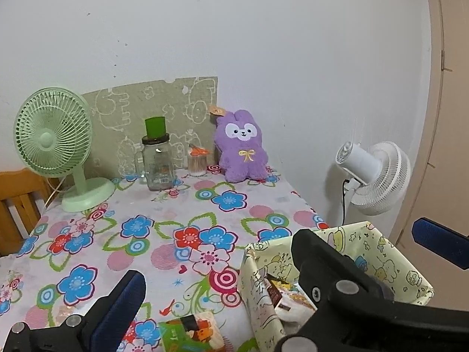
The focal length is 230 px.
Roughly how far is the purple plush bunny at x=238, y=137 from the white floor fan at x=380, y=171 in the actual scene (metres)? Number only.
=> 0.50
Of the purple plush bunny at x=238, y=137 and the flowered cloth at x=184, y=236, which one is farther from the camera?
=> purple plush bunny
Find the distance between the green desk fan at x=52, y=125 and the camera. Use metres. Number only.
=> 0.34
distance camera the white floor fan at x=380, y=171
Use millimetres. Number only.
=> 683
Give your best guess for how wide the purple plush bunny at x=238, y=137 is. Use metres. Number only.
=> 0.12
